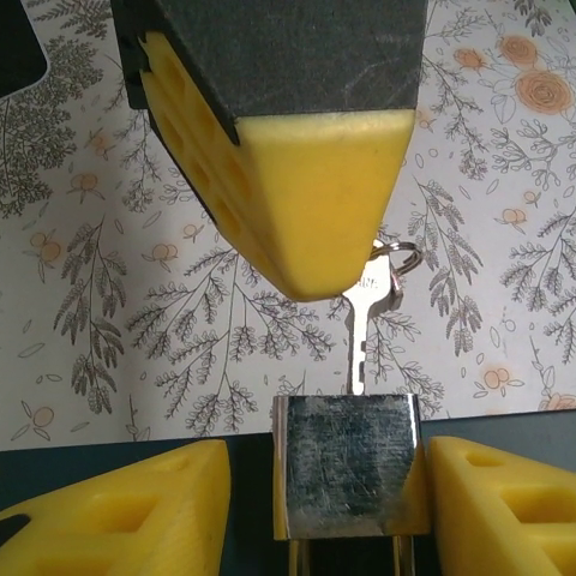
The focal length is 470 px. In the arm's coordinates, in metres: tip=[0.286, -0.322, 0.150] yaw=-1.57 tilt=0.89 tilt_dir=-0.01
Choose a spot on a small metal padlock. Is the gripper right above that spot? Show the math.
Small metal padlock: at (347, 466)
Where the gripper would land: (328, 459)
Gap right in the picture: about 0.003 m
Gap up in the picture: about -0.002 m
Picture right, in the arm's axes = (cos(yaw), sin(yaw)) = (cos(-1.57), sin(-1.57)) = (0.001, -1.000)
Picture up, in the arm's axes = (-sin(yaw), cos(yaw)) = (1.000, 0.001)
Move = gap right * picture right + gap up * picture up = 0.003 * (0.001, -1.000) + (-0.002) * (1.000, 0.001) = (-0.002, -0.003) m
Goal = tip + move = (0.286, -0.322) + (-0.002, -0.003) = (0.284, -0.325) m
Distance to move = sqrt((-0.002)^2 + (-0.003)^2) = 0.004 m
Lined up (within 0.02 m)? 0.004 < 0.02, so yes
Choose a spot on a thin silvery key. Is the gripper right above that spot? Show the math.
Thin silvery key: at (370, 313)
Where the gripper would land: (328, 459)
Gap right in the picture: about 0.010 m
Gap up in the picture: about 0.031 m
Picture right, in the arm's axes = (cos(yaw), sin(yaw)) = (cos(-1.57), sin(-1.57)) = (0.001, -1.000)
Picture up, in the arm's axes = (-sin(yaw), cos(yaw)) = (1.000, 0.001)
Move = gap right * picture right + gap up * picture up = 0.010 * (0.001, -1.000) + 0.031 * (1.000, 0.001) = (0.031, -0.010) m
Goal = tip + move = (0.286, -0.322) + (0.031, -0.010) = (0.317, -0.332) m
Distance to move = sqrt(0.031^2 + (-0.010)^2) = 0.033 m
Lined up (within 0.02 m)? 0.033 >= 0.02, so no
